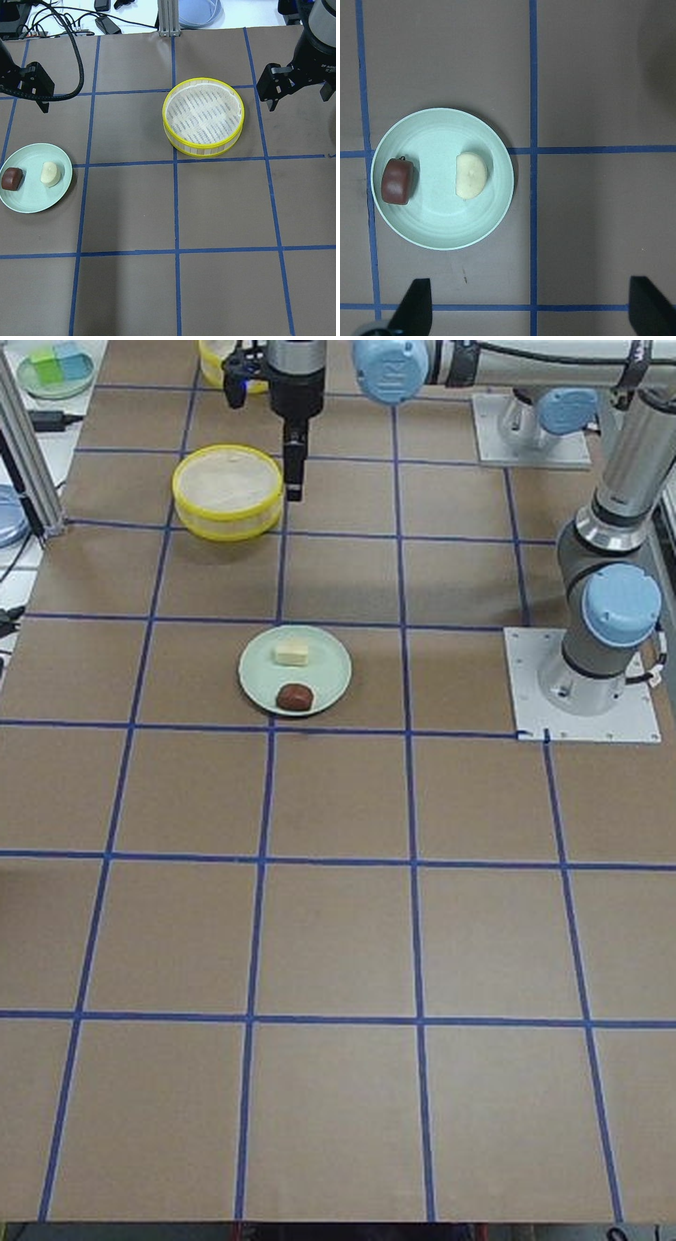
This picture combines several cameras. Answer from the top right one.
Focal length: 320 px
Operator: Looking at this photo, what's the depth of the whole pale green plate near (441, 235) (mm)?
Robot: 477 millimetres.
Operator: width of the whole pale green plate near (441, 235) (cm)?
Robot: 20.2 centimetres.
